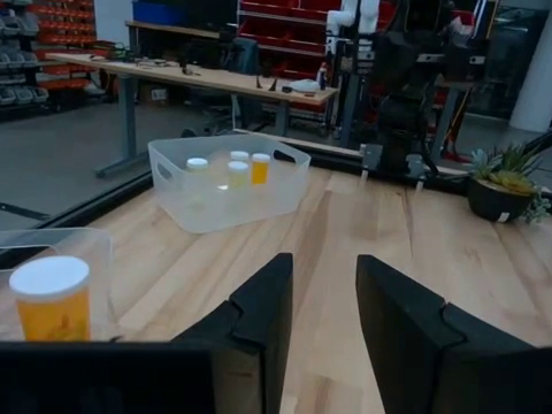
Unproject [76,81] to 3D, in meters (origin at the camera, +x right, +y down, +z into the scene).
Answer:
(-2.592, -1.640, 4.976)

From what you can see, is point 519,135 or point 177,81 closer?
point 177,81

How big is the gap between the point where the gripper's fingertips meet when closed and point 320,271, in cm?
31.3

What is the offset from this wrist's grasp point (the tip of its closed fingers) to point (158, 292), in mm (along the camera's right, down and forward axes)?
(-126, 60, 243)

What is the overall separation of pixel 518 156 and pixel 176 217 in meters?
0.560

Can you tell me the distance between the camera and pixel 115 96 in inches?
212.66

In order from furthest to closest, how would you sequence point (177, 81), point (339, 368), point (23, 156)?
point (23, 156) > point (177, 81) > point (339, 368)

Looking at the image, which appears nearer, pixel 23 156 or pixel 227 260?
pixel 227 260

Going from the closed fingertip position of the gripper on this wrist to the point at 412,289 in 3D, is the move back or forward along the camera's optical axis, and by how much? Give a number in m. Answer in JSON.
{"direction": "back", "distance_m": 0.029}

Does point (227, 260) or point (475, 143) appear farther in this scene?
point (475, 143)

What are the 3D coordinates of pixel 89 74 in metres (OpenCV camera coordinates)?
(-2.544, -1.813, 5.209)

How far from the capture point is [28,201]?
8.044 feet

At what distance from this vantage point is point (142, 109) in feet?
16.192

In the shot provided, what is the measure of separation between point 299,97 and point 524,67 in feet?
14.653

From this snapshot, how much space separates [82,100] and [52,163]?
2.360m

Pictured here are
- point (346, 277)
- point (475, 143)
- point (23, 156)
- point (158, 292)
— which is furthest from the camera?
point (475, 143)

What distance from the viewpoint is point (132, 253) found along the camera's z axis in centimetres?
40.8

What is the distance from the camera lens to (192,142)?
1.827ft

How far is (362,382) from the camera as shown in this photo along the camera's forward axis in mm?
282

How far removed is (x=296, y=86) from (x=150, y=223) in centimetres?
219.0

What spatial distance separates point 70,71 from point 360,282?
5.719m

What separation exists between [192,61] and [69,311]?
3440 millimetres

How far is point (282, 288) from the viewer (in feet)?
0.268

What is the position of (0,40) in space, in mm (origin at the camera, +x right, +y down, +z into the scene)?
(-2843, -1718, 3994)

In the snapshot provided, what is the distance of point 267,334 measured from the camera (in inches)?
2.47

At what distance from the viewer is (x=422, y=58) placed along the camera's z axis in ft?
1.599

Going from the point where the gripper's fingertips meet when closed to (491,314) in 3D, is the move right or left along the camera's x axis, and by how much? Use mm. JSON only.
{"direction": "right", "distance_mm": 209}
